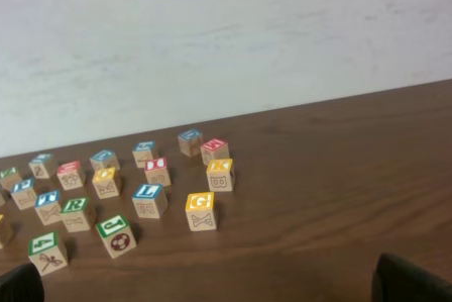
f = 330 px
Prompt: How wide does the hand have to open to take the cube at (x=115, y=231)? Tell me briefly.
Response: 3.0 centimeters or so.

Prompt: How far away does the cube at (x=115, y=231) sit from the point where this was shot? Tell me briefly.
Response: Roughly 34.1 centimeters from the viewpoint.

